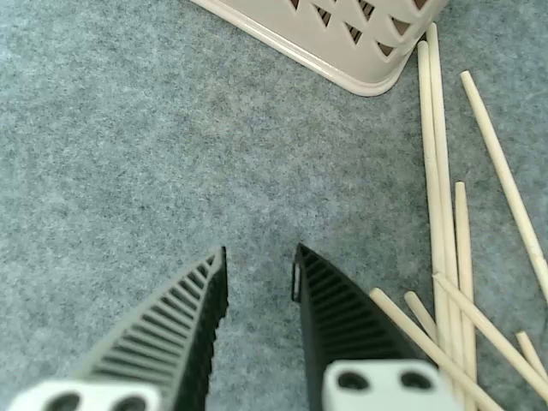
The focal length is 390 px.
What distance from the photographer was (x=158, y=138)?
0.649 ft

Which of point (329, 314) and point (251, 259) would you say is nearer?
point (329, 314)

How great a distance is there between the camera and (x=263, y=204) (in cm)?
19.3

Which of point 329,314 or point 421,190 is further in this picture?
point 421,190

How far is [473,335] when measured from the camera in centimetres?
17.8

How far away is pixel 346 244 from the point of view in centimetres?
19.1

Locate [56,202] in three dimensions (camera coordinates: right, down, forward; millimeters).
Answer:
(-105, -2, 187)

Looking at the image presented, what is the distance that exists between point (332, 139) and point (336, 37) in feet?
0.161

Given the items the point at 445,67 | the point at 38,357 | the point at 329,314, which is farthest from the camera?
the point at 445,67

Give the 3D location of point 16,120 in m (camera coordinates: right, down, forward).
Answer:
(-0.129, -0.044, 0.195)

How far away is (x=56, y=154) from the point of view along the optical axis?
0.193m

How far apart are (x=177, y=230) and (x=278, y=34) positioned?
11.4cm

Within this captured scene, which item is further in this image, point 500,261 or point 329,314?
point 500,261

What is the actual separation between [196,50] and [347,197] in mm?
113

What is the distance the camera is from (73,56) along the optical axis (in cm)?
20.5

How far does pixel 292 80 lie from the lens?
20.9 cm

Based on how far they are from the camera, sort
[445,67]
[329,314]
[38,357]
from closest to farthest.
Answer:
[329,314] → [38,357] → [445,67]

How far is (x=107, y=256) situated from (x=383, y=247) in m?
0.133

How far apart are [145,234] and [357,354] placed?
13.0 cm

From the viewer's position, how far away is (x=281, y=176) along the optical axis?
0.197m

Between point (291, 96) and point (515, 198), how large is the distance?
4.95 inches

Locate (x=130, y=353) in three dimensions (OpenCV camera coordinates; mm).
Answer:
(-32, 32, 86)

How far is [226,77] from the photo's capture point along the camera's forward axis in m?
0.208
